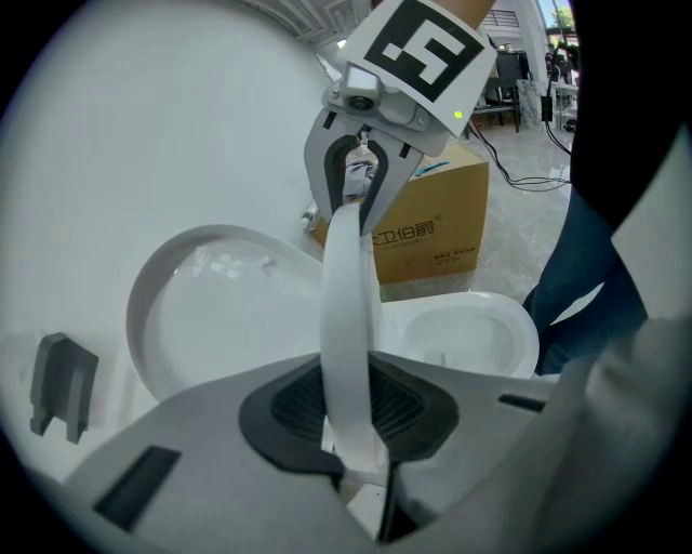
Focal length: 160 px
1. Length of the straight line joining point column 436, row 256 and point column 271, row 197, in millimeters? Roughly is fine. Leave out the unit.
841
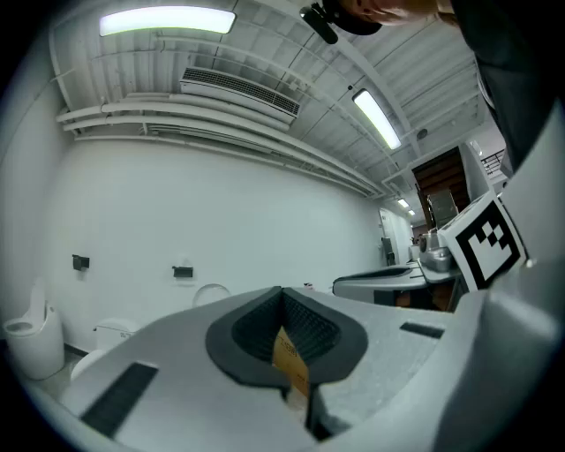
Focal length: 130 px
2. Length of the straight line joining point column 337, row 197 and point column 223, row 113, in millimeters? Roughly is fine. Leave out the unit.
2505
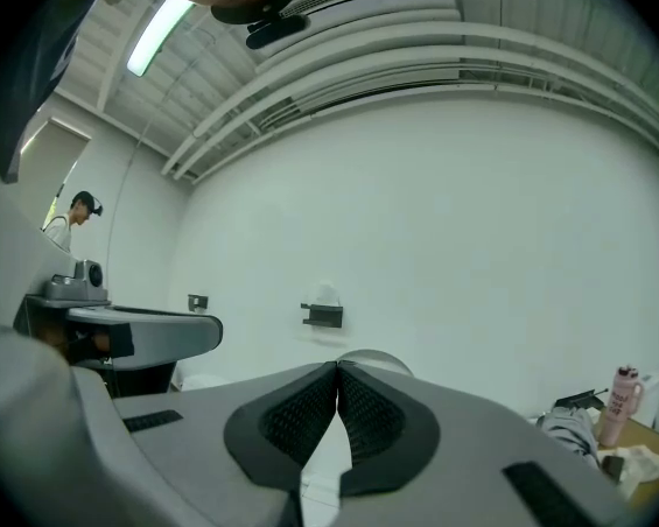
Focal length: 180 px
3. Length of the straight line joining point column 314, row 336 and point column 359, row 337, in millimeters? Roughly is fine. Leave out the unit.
228
